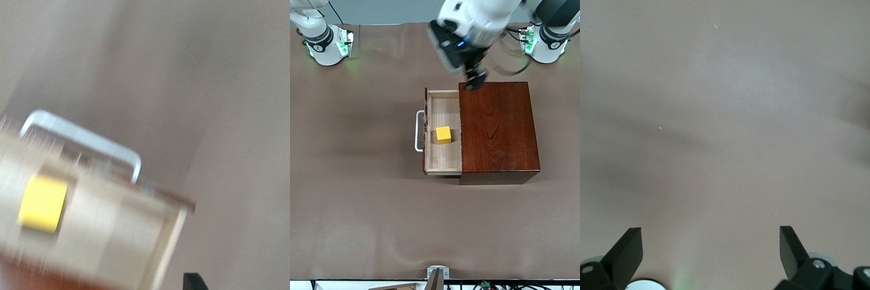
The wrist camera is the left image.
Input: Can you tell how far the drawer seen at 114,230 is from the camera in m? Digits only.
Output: 0.469
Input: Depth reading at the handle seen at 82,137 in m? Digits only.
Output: 0.575
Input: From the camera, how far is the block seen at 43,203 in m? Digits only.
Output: 0.426
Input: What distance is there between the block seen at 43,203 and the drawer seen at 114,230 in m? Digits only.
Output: 0.114
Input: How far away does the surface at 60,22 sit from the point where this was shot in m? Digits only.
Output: 0.598
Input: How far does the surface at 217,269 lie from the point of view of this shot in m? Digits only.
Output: 0.603
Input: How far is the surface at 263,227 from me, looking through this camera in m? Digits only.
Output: 0.636
